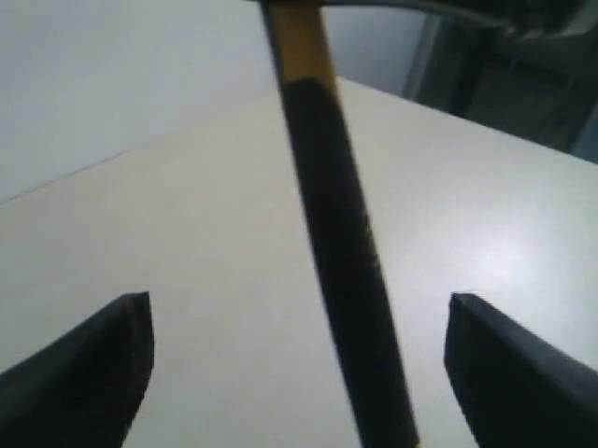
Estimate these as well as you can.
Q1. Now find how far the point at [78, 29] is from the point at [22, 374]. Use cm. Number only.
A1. 37.8

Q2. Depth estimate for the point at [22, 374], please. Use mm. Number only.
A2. 77

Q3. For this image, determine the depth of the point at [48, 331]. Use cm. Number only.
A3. 30.1

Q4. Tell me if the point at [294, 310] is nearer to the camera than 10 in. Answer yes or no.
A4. No

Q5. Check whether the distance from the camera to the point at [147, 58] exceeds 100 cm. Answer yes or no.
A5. No

